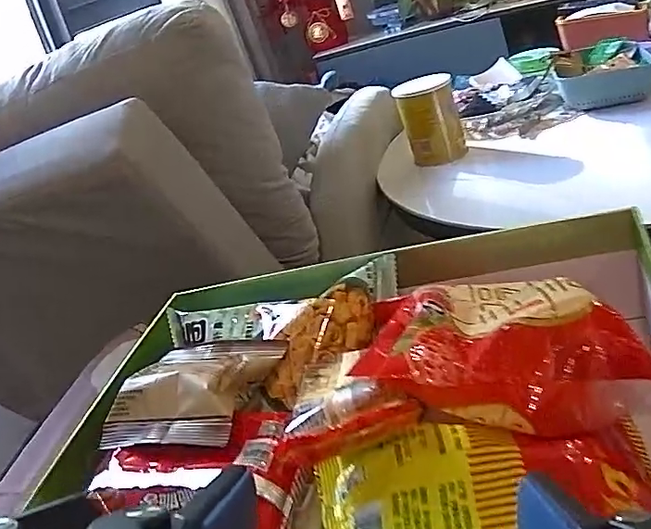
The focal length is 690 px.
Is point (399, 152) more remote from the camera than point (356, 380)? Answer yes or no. yes
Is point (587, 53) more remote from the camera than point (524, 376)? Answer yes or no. yes
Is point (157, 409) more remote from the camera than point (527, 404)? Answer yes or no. yes
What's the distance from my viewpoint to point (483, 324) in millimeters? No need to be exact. 281 millimetres
